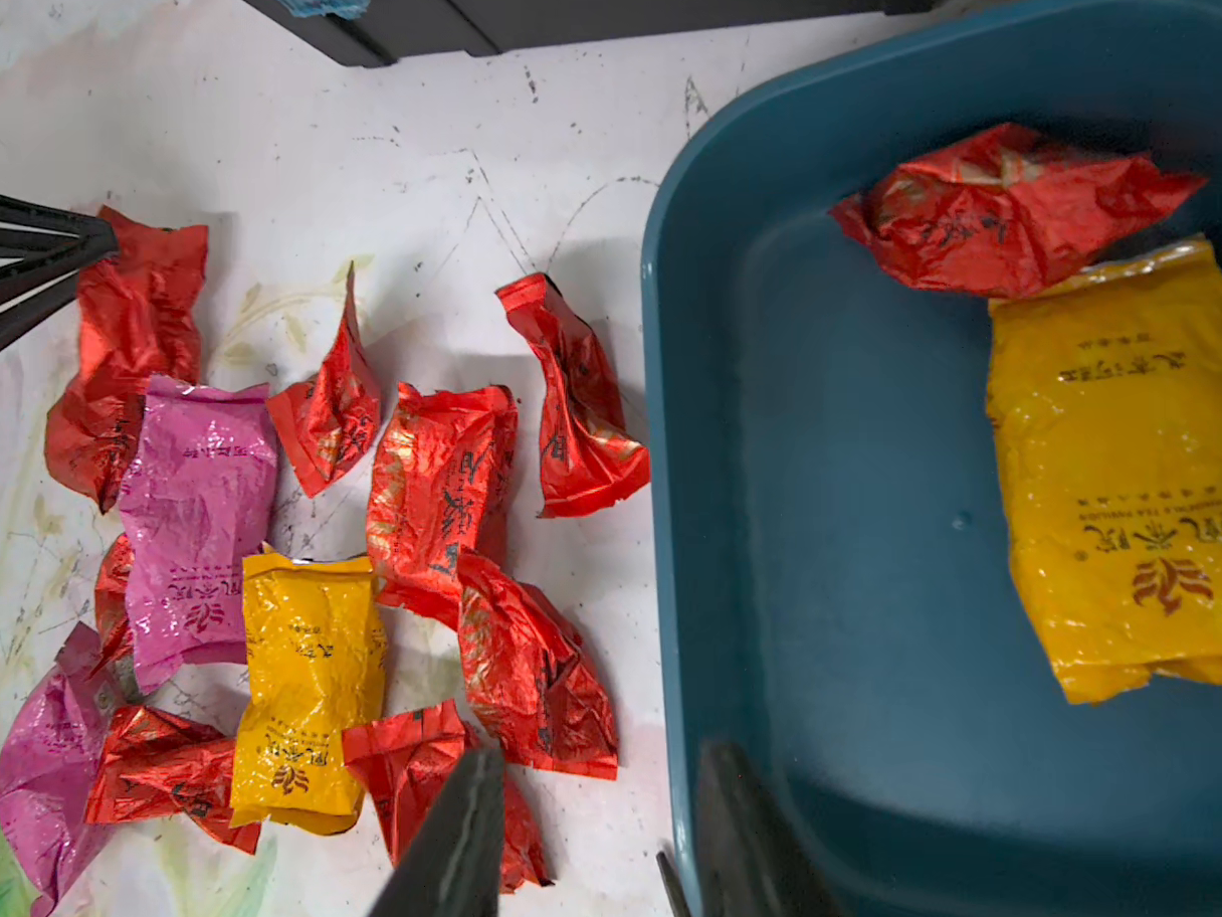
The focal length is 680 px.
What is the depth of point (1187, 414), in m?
0.17
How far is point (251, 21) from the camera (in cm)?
41.5
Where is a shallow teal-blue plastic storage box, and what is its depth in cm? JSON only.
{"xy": [808, 455], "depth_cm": 24.2}
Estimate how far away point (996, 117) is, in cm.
20.5
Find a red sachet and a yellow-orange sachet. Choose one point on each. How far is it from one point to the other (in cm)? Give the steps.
Red sachet: pixel (1004, 210), depth ~ 18.9 cm
Yellow-orange sachet: pixel (1140, 478), depth ~ 17.6 cm
Gap in the image plane ~ 7.4 cm
Depth gap = 18.9 - 17.6 = 1.3 cm
Total distance = sqrt(gap in the image plane**2 + depth gap**2) = sqrt(7.4**2 + 1.3**2) = 7.5 cm
